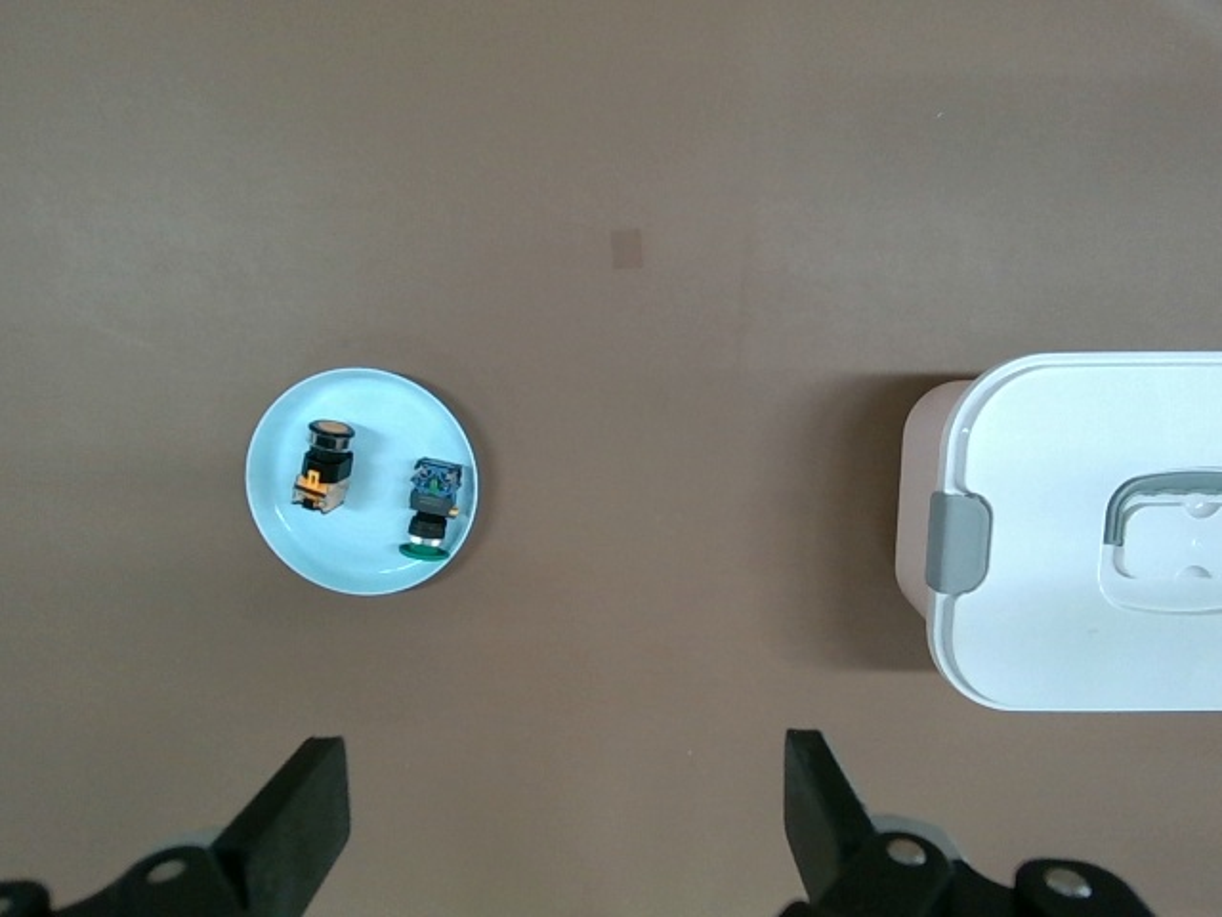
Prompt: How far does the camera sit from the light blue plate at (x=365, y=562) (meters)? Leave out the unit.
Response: 0.616

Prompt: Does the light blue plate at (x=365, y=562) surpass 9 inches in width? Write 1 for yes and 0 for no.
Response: 0

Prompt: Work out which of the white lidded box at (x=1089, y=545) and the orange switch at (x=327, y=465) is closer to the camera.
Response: white lidded box

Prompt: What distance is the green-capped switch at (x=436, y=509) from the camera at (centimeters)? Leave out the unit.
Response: 58.3

